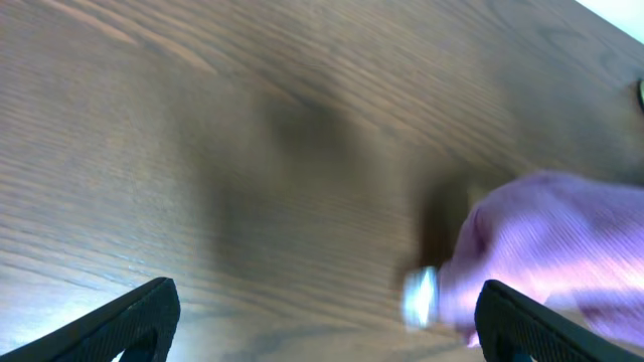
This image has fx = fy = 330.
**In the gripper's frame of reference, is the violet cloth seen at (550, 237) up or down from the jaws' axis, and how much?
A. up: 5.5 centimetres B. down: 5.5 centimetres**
B

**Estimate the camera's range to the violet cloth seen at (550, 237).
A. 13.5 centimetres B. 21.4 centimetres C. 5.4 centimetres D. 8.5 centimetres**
B

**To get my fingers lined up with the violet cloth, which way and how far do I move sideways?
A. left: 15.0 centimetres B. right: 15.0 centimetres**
B

